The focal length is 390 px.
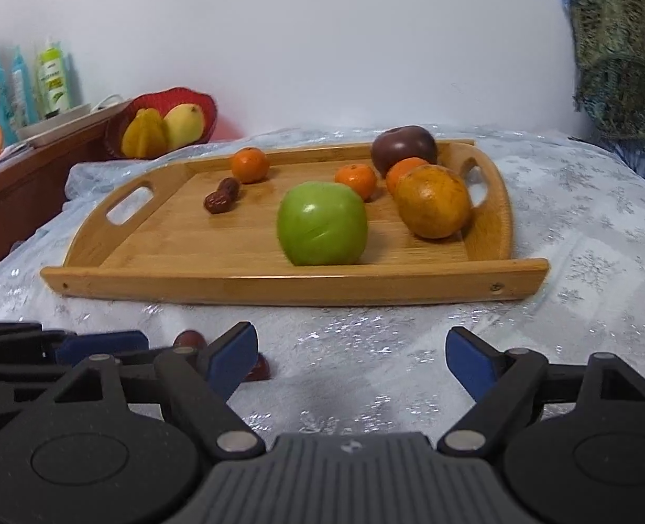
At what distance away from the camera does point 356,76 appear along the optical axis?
686 mm

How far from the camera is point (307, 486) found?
5.0cm

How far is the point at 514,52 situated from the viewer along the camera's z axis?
1.966 ft

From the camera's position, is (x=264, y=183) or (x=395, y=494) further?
(x=264, y=183)

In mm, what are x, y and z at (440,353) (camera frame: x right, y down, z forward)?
(62, 49, 198)

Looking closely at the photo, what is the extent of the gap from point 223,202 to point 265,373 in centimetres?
19.9

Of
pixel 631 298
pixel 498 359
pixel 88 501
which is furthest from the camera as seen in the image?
pixel 631 298

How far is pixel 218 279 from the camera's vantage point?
238mm

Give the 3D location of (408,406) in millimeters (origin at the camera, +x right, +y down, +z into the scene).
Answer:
(40, 70, 176)

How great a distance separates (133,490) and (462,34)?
0.78 meters

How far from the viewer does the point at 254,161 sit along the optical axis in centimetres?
40.1

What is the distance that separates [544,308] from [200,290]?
215 millimetres

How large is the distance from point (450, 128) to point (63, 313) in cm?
58.8

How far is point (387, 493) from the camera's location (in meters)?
0.05

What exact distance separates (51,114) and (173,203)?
1.503 ft

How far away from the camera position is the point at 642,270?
0.21 meters

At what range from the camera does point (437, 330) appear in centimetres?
21.0

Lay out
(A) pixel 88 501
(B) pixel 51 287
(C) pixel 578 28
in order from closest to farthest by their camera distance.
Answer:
(A) pixel 88 501, (B) pixel 51 287, (C) pixel 578 28

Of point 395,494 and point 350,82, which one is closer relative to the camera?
point 395,494

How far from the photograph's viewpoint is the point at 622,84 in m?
0.45

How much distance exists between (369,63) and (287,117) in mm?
198

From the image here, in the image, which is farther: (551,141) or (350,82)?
(350,82)

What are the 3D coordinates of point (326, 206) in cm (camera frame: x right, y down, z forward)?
(0.2, -3.2, 22.6)
